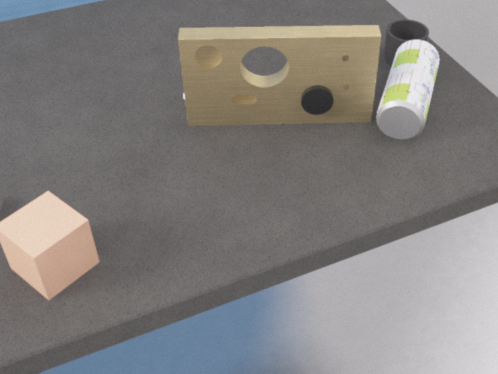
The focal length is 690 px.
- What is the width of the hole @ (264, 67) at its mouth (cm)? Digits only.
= 5
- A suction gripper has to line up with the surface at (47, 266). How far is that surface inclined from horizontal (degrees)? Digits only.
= 90
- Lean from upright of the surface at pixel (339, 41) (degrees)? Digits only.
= 1
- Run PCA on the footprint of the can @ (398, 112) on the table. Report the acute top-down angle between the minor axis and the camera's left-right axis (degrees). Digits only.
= 20
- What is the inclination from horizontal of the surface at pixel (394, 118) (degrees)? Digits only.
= 90
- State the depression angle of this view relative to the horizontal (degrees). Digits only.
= 44
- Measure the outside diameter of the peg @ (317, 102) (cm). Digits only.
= 4
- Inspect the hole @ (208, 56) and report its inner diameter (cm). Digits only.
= 3
